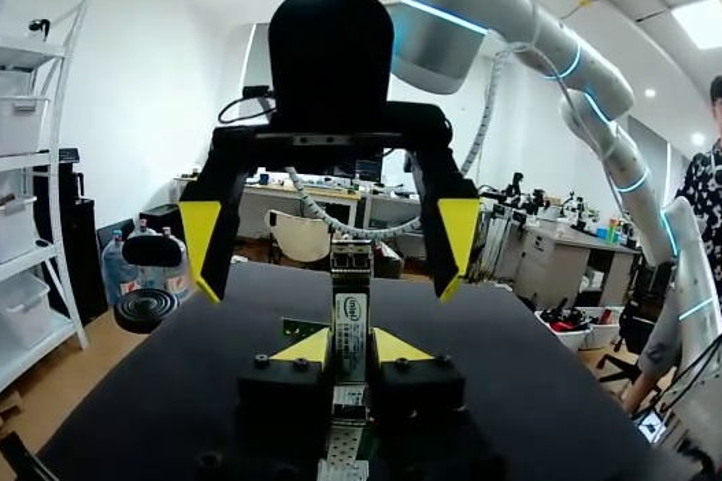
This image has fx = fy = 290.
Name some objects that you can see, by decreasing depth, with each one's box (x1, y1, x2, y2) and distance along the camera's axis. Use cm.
1. white chair: [264, 210, 332, 263]; 175.1 cm
2. grey desk: [514, 222, 640, 308]; 153.3 cm
3. white plastic bin: [534, 311, 592, 352]; 132.6 cm

